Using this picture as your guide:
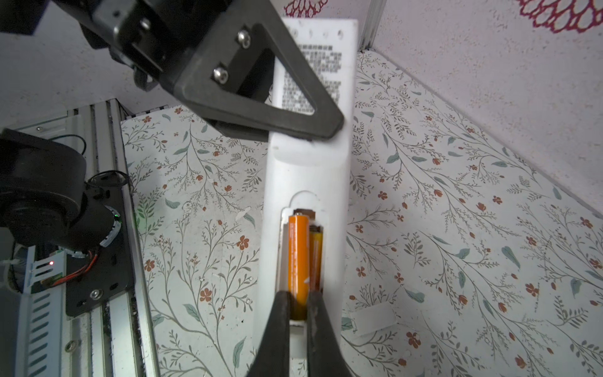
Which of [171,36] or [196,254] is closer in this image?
[171,36]

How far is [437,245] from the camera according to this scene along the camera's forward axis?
33.4 centimetres

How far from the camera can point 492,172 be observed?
42.1 cm

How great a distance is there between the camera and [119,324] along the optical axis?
25.8 centimetres

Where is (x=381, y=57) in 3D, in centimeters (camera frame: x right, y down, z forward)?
(24.9, -35.6, 64.0)

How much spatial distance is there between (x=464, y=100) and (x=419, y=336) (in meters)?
0.540

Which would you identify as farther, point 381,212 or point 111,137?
point 111,137

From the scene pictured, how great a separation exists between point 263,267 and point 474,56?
2.142ft

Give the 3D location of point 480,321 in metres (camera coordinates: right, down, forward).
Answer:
(0.242, 0.173, 0.281)

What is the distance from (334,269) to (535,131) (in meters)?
0.608

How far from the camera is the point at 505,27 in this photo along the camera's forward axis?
16.94 inches

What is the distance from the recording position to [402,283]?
0.301m

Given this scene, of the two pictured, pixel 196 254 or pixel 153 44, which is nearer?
pixel 153 44

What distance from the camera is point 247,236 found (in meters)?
0.325

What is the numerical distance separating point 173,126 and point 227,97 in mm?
410

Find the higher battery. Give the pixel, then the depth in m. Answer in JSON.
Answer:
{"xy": [297, 241], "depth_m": 0.094}

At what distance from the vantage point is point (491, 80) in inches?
18.85

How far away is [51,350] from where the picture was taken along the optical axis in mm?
240
